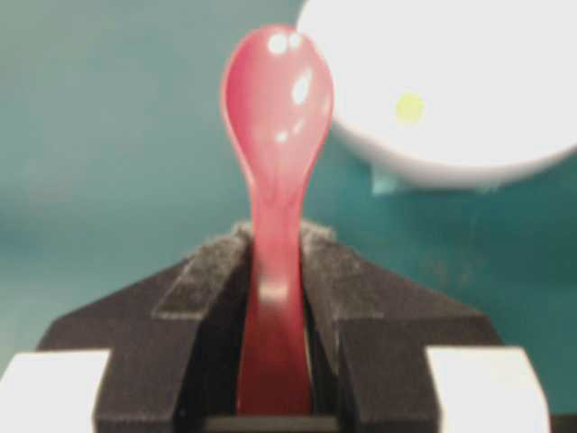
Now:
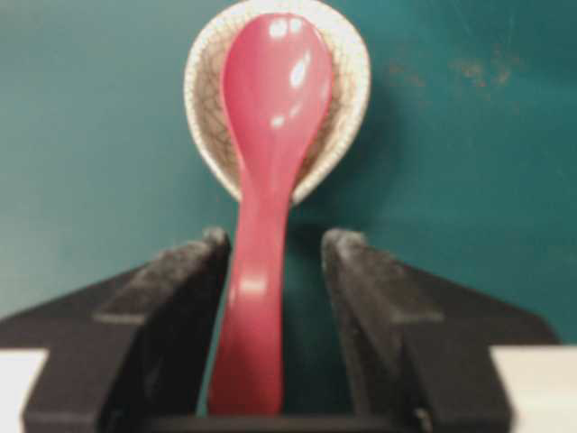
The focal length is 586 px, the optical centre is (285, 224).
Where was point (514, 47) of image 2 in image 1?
[474, 249]
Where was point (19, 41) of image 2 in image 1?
[69, 245]
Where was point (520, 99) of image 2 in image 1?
[479, 298]
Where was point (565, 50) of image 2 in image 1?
[518, 252]
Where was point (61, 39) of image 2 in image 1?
[103, 243]
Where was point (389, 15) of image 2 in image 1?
[370, 220]
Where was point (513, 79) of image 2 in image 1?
[473, 280]
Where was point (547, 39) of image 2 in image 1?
[503, 241]
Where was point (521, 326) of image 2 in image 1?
on the gripper
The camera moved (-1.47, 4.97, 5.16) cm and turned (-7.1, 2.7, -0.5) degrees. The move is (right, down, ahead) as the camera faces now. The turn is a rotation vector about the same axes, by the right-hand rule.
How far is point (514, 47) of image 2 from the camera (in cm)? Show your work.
Same point in image 1: (474, 249)
Lens distortion: small
Corrected for the turn = (474, 249) rotated by (7.1, -2.7, 0.5) degrees = (444, 178)
Parallax in y = 178 - 47 = 131 px
Pixels from centre = 178 - 224 = -46 px
Depth = (focal length * move down - pixels from centre * move ahead) / parallax = (586 * 4.97 - (-46) * 5.16) / 131 = (2912.42 - (-237.36)) / 131 = 3149.78 / 131 = 24.0 cm
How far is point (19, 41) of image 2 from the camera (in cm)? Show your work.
Same point in image 1: (69, 245)
Lens distortion: small
Corrected for the turn = (69, 245) rotated by (7.1, -2.7, 0.5) degrees = (36, 170)
Parallax in y = 170 - 41 = 129 px
Pixels from centre = 170 - 224 = -54 px
Depth = (focal length * move down - pixels from centre * move ahead) / parallax = (586 * 4.97 - (-54) * 5.16) / 129 = (2912.42 - (-278.64)) / 129 = 3191.06 / 129 = 24.7 cm
